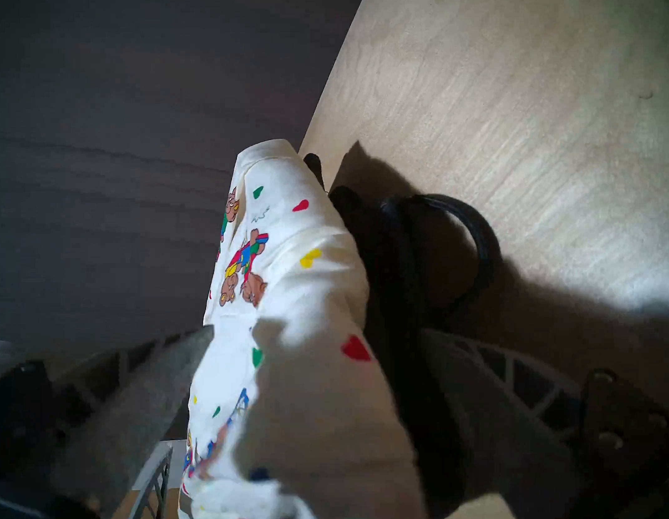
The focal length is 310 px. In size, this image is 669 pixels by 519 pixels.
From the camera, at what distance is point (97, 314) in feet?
4.459

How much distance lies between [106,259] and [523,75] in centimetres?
138.6

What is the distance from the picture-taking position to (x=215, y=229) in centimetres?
111.1

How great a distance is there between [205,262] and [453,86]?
1.247 m

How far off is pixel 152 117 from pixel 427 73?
84.4cm

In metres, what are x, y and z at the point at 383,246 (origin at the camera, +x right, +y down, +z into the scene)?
(0.027, -0.007, 0.164)

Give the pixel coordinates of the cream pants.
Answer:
[288,263]

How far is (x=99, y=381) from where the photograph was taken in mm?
63

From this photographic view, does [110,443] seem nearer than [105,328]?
Yes

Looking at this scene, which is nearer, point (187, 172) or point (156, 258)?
point (187, 172)

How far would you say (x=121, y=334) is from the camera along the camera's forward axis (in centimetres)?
155.8

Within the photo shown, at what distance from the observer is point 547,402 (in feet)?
0.207

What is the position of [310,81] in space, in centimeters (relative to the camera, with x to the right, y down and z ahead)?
(-6.3, -48.4, 78.0)

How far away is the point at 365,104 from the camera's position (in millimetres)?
234

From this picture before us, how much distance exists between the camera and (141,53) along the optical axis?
61.2 centimetres

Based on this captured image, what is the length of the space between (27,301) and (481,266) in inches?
73.36

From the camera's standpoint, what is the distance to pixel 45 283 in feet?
3.619

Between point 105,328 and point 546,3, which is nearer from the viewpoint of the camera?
point 546,3
